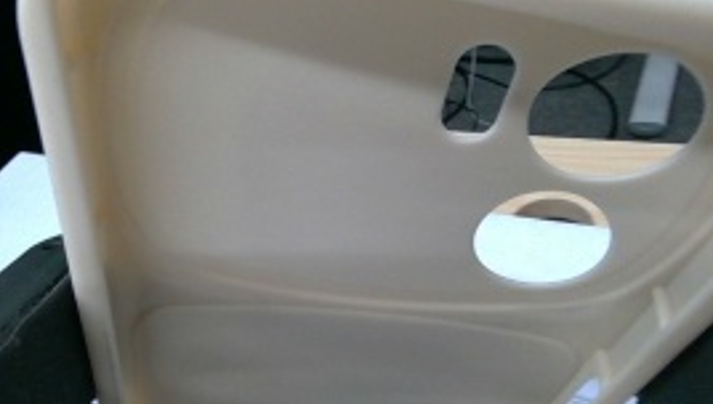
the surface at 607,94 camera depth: 1383 millimeters
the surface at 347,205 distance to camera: 70 millimeters
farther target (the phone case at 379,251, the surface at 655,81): the surface at 655,81
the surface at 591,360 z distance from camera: 84 millimeters
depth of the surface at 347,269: 76 millimeters
